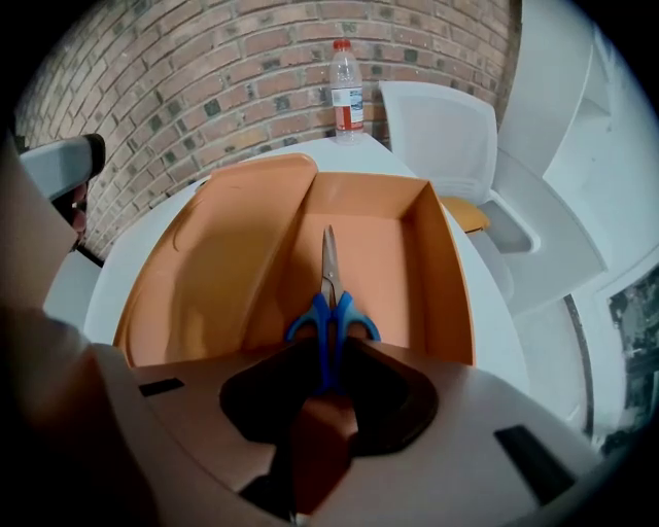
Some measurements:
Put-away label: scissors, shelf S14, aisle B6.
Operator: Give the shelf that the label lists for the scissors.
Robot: The label lists shelf S14.
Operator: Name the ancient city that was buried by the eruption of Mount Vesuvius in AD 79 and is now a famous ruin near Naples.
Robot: Pompeii
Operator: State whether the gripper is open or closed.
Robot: The gripper looks closed, with its dark fingertips around the scissors' handles.
Operator: nearer the camera? the spot at <448, 172> or the spot at <194, 239>
Answer in a sentence.
Robot: Between the spot at <194, 239> and the spot at <448, 172>, the nearer to the camera turns out to be the spot at <194, 239>.
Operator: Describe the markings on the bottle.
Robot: The bottle has a label with white and red areas and some blue on it.
Operator: How far away does the container seen at <438, 257> sit from the point where this was shot? A rough figure will do. Answer in a sentence.
Robot: The estimated depth of the container seen at <438, 257> from the camera is 11 cm.
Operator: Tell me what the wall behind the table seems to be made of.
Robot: The wall seems to be made of bricks.
